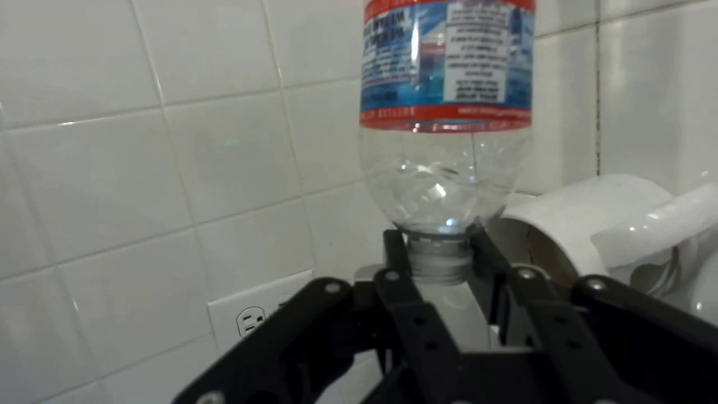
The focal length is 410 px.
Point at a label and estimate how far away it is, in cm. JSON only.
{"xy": [447, 58], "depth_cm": 13.2}
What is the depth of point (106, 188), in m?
0.34
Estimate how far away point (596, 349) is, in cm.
8.9
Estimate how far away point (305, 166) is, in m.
0.42
